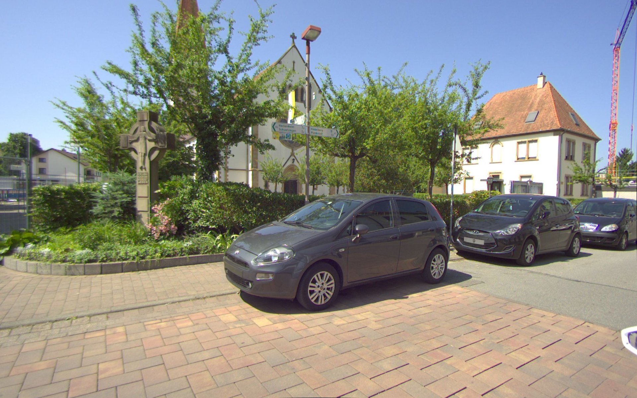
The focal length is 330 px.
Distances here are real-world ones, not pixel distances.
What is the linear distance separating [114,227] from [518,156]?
37.5 m

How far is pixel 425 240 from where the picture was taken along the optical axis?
217 inches

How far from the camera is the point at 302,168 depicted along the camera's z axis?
3343 cm

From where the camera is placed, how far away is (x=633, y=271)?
272 inches

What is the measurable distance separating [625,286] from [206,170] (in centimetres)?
828

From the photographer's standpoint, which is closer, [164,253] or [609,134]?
[164,253]

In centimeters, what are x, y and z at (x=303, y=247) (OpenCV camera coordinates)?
(-22, 55, 408)

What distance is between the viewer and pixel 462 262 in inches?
290

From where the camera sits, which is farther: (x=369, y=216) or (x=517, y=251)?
(x=517, y=251)

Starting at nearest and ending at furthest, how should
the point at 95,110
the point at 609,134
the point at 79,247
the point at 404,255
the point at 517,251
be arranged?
1. the point at 404,255
2. the point at 79,247
3. the point at 517,251
4. the point at 95,110
5. the point at 609,134

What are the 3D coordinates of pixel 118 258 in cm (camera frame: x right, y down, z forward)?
(-349, 95, 564)

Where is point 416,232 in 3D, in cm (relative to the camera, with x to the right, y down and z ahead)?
(153, 48, 526)

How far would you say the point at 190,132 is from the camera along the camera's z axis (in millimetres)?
7414

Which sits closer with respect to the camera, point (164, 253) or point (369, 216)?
point (369, 216)

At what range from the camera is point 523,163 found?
33.8 metres

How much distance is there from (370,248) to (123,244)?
4.92 meters

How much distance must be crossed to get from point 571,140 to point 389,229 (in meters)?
38.3

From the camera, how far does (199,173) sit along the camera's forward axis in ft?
24.2

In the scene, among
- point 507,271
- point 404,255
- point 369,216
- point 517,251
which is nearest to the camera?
point 404,255

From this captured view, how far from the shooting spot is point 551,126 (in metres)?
31.4

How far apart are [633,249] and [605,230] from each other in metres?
0.93

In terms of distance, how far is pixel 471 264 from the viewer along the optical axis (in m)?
7.24

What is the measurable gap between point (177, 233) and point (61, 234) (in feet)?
8.13
